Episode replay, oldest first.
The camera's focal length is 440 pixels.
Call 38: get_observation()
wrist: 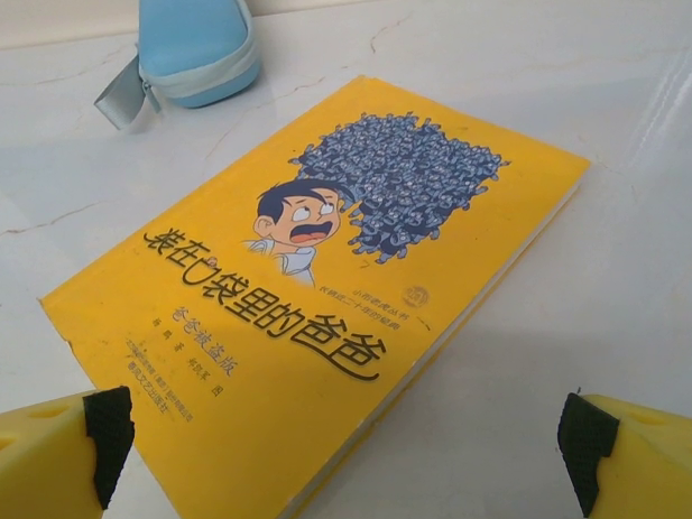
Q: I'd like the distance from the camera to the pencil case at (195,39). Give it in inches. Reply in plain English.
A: The distance between the lens and the pencil case at (195,39) is 10.6 inches.
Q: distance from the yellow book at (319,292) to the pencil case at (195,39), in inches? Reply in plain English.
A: Between the yellow book at (319,292) and the pencil case at (195,39), the distance is 7.7 inches.
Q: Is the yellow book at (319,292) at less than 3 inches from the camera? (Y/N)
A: N
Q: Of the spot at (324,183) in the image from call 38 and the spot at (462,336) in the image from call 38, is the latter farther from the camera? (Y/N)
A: N
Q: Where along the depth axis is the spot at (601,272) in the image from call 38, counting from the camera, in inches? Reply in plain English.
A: The distance between the lens and the spot at (601,272) in the image from call 38 is 7.1 inches.
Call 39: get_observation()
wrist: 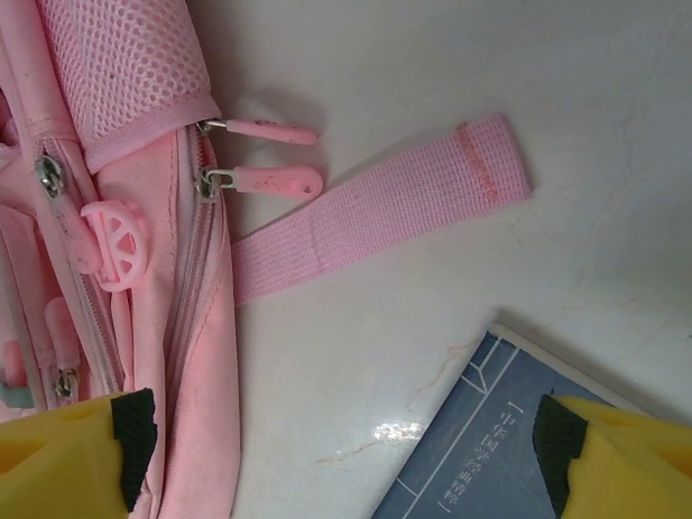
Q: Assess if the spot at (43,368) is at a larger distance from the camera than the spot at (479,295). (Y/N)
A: Y
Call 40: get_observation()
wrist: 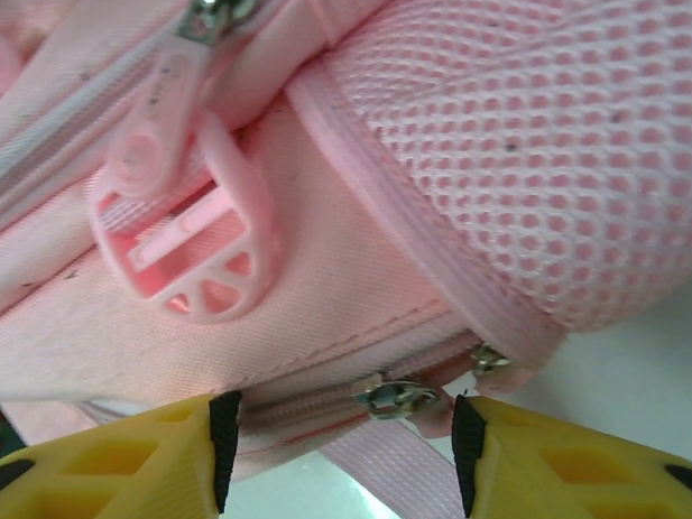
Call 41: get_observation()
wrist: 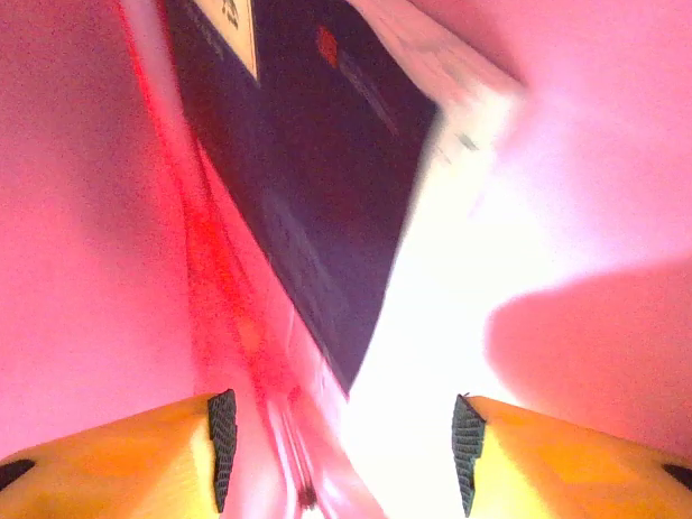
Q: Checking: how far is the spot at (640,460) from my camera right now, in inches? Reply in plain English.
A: The spot at (640,460) sits 2.6 inches from the camera.
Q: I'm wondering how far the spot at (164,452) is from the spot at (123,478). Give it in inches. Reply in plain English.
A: In the real scene, the spot at (123,478) and the spot at (164,452) are separated by 0.3 inches, point to point.
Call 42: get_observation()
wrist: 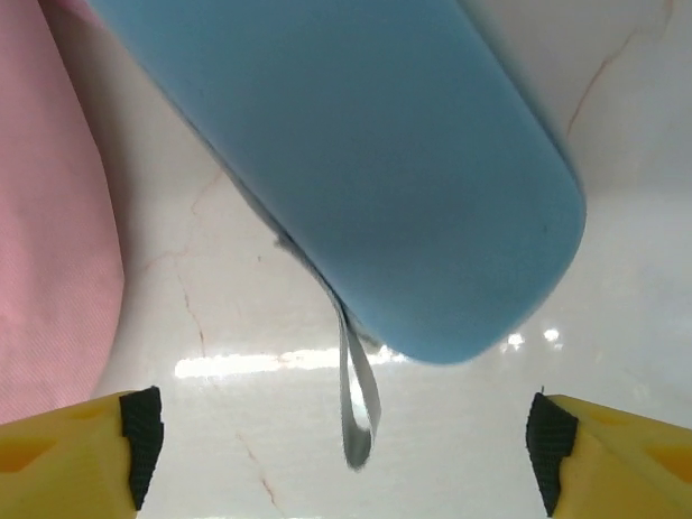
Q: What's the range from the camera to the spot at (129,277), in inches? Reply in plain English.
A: From the lens, the spot at (129,277) is about 6.7 inches away.
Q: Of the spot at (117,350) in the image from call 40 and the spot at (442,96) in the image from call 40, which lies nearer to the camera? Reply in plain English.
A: Of the two, the spot at (117,350) in the image from call 40 and the spot at (442,96) in the image from call 40, the one nearest the camera is the spot at (442,96) in the image from call 40.
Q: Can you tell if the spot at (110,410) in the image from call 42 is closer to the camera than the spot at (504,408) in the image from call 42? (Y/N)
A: Y
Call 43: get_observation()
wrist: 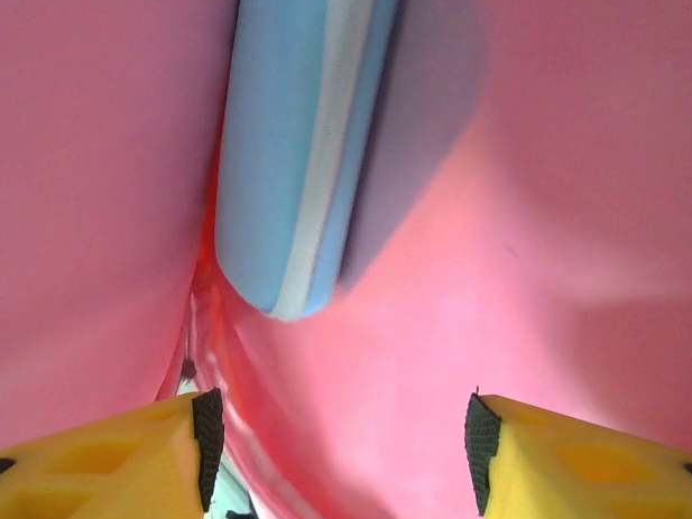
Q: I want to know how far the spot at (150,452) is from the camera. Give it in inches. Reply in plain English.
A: From the viewpoint of this photo, the spot at (150,452) is 2.6 inches away.
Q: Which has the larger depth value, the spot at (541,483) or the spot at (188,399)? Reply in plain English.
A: Of the spot at (541,483) and the spot at (188,399), the more distant from the viewpoint is the spot at (188,399).
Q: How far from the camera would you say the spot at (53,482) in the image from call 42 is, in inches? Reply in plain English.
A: By my estimate, the spot at (53,482) in the image from call 42 is 2.4 inches from the camera.
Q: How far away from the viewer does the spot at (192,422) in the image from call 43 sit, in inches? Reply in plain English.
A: The z-distance from the camera to the spot at (192,422) in the image from call 43 is 3.1 inches.
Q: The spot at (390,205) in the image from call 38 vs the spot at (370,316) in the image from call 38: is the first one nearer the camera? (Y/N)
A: N
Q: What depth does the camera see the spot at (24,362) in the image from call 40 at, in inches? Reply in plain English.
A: Relative to the camera, the spot at (24,362) in the image from call 40 sits at a depth of 4.2 inches.
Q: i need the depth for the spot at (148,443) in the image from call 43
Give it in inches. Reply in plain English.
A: The estimated depth of the spot at (148,443) in the image from call 43 from the camera is 2.7 inches.
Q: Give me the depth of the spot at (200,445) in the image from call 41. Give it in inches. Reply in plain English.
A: The distance between the camera and the spot at (200,445) in the image from call 41 comes out to 2.9 inches.
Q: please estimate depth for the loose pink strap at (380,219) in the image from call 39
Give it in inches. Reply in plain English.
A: The loose pink strap at (380,219) in the image from call 39 lies at roughly 5.8 inches from the camera.
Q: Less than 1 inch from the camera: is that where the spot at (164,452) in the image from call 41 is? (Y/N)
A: N
